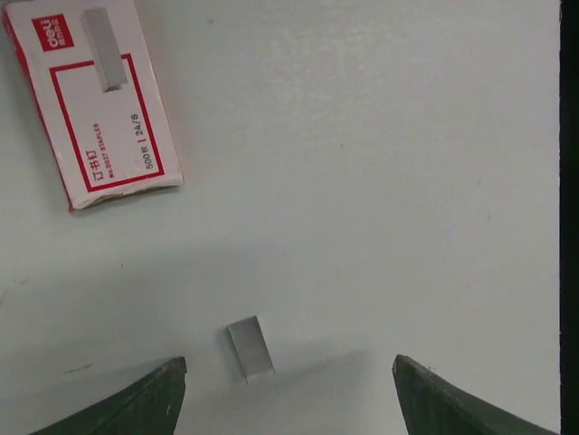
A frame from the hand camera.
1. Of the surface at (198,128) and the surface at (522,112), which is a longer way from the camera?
the surface at (522,112)
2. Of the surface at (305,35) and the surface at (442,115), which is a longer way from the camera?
the surface at (442,115)
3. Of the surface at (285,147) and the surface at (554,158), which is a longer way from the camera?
the surface at (554,158)
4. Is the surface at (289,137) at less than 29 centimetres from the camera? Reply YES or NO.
YES
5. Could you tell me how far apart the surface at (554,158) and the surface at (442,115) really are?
approximately 7 centimetres
